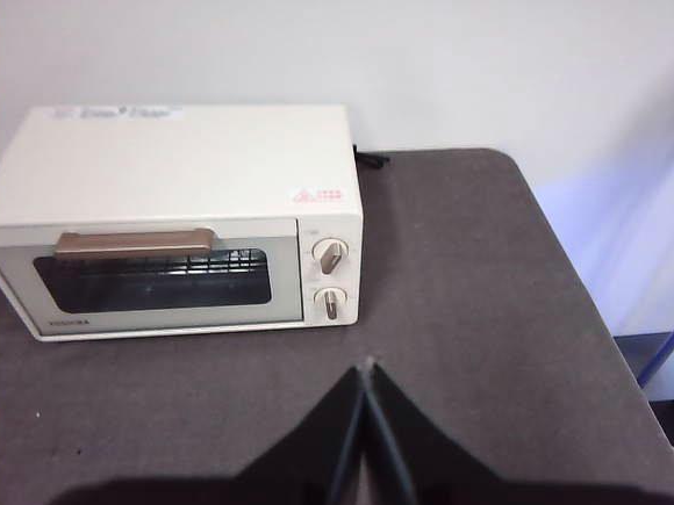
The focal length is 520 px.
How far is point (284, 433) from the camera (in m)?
0.558
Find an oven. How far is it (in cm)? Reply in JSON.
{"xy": [179, 222], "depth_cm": 48.0}
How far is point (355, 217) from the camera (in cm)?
50.2
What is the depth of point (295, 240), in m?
0.516
